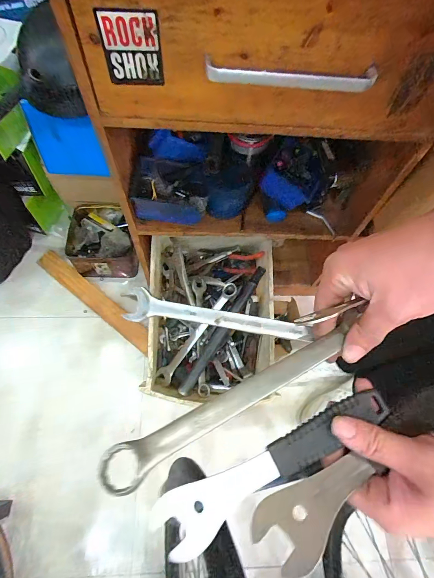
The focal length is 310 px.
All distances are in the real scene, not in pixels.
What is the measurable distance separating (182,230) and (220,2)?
1.310 ft

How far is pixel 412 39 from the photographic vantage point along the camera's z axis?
343 millimetres

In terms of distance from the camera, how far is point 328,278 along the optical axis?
0.239 m

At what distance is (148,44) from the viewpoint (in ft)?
1.125

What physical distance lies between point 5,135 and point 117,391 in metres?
0.692

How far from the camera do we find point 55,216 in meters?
0.996

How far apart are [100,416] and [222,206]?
0.631 m

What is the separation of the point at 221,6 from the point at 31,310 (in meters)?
0.908

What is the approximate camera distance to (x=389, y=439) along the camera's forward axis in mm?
219

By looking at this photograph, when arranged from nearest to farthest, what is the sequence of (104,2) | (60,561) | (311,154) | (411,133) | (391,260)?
(391,260) < (104,2) < (411,133) < (311,154) < (60,561)

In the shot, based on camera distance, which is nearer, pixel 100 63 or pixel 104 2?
pixel 104 2

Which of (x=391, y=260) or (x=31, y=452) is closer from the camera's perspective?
(x=391, y=260)

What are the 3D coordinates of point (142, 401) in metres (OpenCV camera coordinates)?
(-0.200, 0.301, 0.841)

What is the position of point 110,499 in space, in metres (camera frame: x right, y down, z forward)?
(-0.255, 0.504, 0.751)

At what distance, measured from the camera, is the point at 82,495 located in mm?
741

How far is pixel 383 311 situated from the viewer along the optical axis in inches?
8.60

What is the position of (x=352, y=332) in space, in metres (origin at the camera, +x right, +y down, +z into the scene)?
(0.106, 0.034, 0.246)

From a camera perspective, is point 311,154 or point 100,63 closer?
point 100,63

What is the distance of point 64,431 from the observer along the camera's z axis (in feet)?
2.690

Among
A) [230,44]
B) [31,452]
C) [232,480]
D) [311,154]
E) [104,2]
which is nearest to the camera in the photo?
[232,480]

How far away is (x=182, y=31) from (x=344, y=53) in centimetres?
18.4

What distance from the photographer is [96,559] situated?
71.4 centimetres

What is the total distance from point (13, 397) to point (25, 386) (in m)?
0.040
